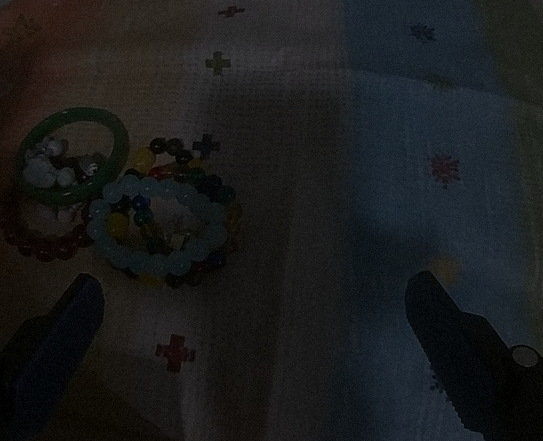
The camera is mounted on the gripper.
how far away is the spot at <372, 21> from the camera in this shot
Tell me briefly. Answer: 24.8 centimetres.
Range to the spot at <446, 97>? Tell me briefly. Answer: Close to 21.8 centimetres.
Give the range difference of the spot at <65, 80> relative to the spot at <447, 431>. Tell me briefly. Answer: By about 7.4 centimetres.
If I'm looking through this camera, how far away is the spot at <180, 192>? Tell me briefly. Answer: 20.1 centimetres.
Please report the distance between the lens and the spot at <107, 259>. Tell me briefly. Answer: About 19.6 centimetres.
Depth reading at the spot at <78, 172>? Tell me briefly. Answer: Close to 20.5 centimetres.
